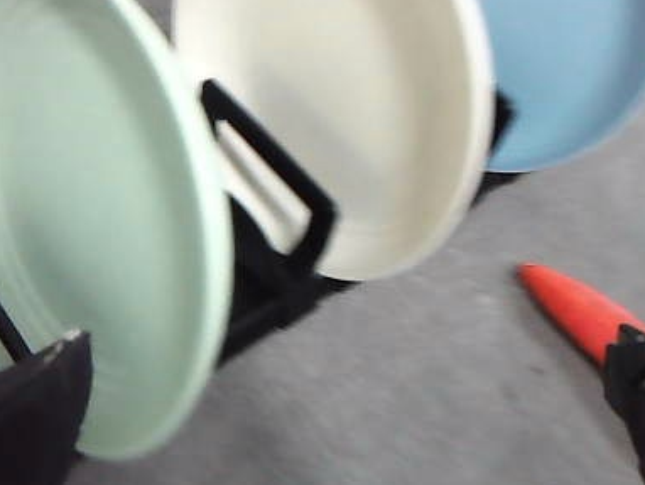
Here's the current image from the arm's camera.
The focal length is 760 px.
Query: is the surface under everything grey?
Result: yes, the surface is grey.
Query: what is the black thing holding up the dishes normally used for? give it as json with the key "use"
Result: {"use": "holding plates upright for drying or storage"}
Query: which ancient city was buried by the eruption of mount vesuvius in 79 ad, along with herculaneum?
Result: pompeii
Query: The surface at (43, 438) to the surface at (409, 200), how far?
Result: 10.1 in
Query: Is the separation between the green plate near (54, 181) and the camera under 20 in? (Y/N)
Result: Y
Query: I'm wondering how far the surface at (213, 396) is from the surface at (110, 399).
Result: 2.8 in
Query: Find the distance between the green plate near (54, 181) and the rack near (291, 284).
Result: 5.0 in
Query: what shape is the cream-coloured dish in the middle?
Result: round
